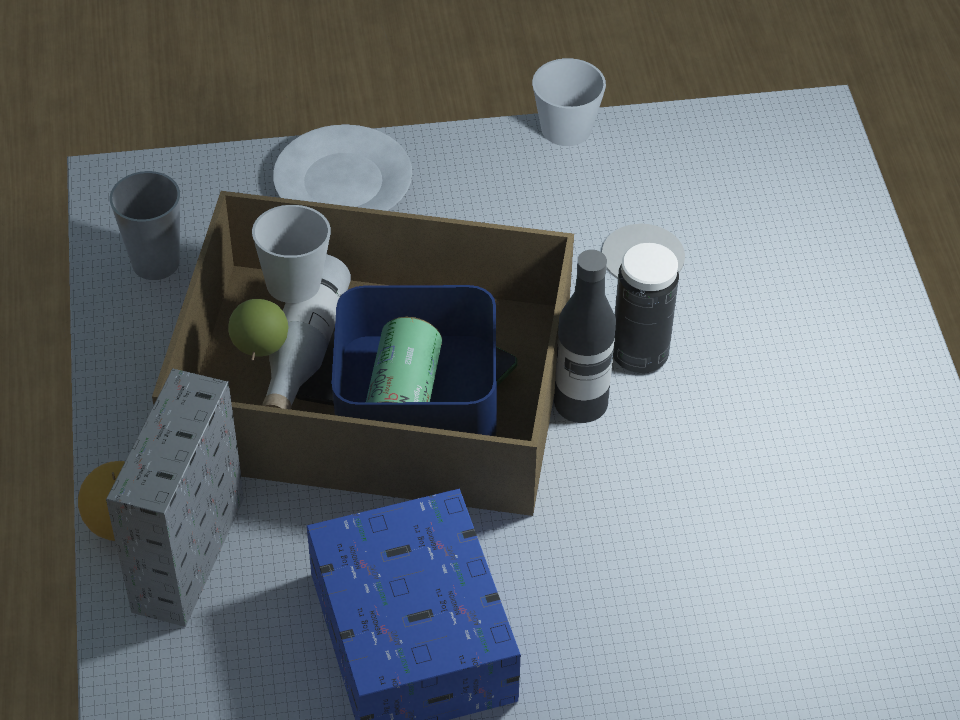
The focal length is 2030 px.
Operator: How far into the scene is the spot at pixel (360,357), counting from the camera, in meters? A rough figure will do.
Robot: 2.2 m
Operator: how far away is the bottle at pixel (306,336) from the camera in this shot
(in meters) A rough figure will do.
Robot: 2.2 m
Operator: How far is the can at pixel (405,361) located from the cup at pixel (292,251), in meters? A rough figure will do.
Robot: 0.2 m
Operator: what depth is the spot at pixel (559,334) at
(in meters) A rough figure will do.
Robot: 2.1 m
Operator: For this image, determine the depth of the can at pixel (405,361). (in meters) A rough figure will do.
Robot: 2.1 m
Operator: Is the cup at pixel (292,251) nearer than 1 m to the camera or not? True or false?
Robot: false
Operator: Tell me the distance from the viewpoint to the spot at pixel (519,448). (in meters) A rough figure will do.
Robot: 2.1 m
